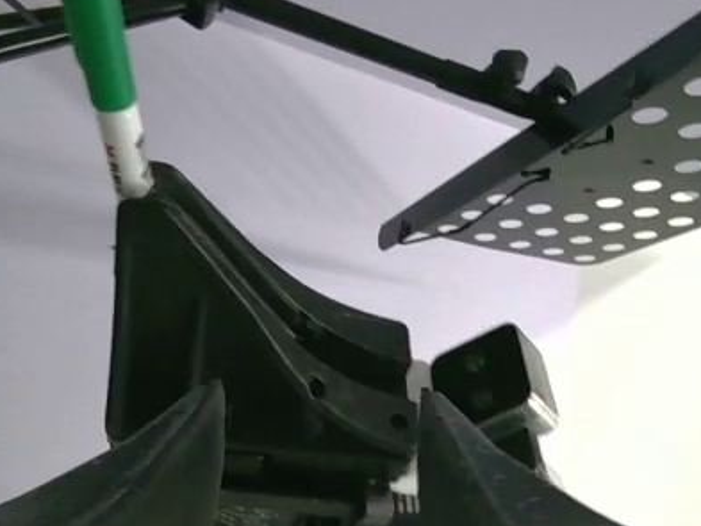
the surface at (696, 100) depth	0.448 metres
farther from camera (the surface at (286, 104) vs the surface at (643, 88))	The surface at (286, 104)
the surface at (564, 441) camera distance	1.004 metres
